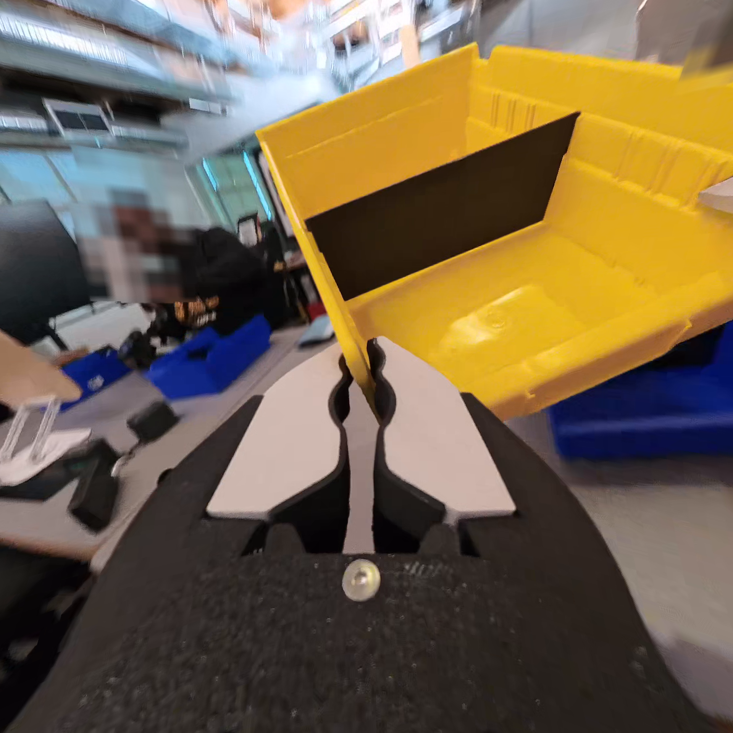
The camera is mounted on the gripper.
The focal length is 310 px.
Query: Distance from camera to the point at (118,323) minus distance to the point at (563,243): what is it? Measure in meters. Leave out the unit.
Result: 3.85
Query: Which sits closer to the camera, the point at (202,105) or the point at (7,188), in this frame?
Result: point at (7,188)
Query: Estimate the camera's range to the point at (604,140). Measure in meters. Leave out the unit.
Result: 0.19
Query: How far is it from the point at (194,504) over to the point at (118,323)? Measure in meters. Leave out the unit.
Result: 5.21
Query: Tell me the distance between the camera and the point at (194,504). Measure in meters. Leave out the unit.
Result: 0.06
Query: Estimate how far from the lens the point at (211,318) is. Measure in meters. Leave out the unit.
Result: 1.27
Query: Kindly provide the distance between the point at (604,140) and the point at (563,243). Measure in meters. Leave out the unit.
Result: 0.07
